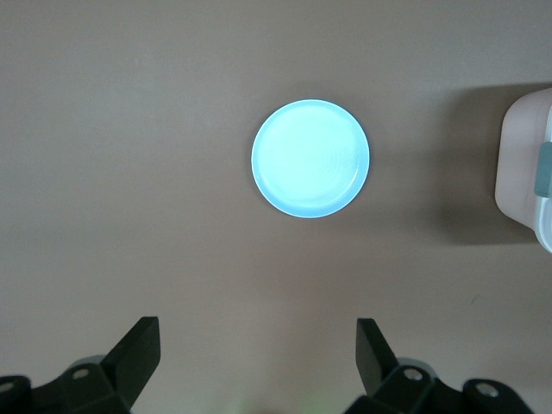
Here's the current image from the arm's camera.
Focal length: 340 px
- Along the tool's pointing axis, how far past the tip is the blue plate located at x=310, y=158?
- approx. 387 millimetres
- Say whether I should move up or down, in my camera's view, to point at the blue plate located at x=310, y=158.
- up
- Where does the blue plate located at x=310, y=158 sit laterally compared with the fingertips?
- 61 millimetres right
